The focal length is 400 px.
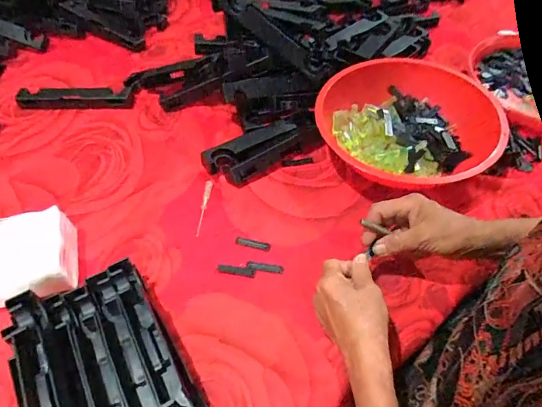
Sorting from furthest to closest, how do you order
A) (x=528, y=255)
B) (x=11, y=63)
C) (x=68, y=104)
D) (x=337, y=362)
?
(x=11, y=63)
(x=68, y=104)
(x=337, y=362)
(x=528, y=255)

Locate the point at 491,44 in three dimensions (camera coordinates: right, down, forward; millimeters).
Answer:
(409, -295, 741)

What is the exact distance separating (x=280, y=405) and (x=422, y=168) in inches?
14.04

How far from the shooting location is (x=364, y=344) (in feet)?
1.158

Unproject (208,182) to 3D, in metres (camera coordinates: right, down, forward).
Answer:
(-0.088, -0.029, 0.565)

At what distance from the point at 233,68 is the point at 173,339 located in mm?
407

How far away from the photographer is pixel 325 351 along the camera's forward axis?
41.9cm

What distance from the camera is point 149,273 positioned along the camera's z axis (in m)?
0.491

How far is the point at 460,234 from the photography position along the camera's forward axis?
1.346 ft

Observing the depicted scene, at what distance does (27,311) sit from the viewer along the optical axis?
372mm

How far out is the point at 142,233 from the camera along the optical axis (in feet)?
1.722

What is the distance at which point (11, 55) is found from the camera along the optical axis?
801 millimetres

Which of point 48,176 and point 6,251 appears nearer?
point 6,251

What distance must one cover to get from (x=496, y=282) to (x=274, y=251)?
24.7 cm

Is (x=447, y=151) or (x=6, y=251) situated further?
(x=447, y=151)

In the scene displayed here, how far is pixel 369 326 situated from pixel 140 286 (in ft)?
0.830

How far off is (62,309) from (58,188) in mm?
241

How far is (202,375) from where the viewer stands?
1.333 ft

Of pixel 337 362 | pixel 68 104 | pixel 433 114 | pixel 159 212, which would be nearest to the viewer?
pixel 337 362

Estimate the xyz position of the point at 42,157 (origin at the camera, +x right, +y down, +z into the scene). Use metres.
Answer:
(-0.358, -0.072, 0.626)

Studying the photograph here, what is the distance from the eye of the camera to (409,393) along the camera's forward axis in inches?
16.91

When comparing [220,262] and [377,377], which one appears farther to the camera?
[220,262]

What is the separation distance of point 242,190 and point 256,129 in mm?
114
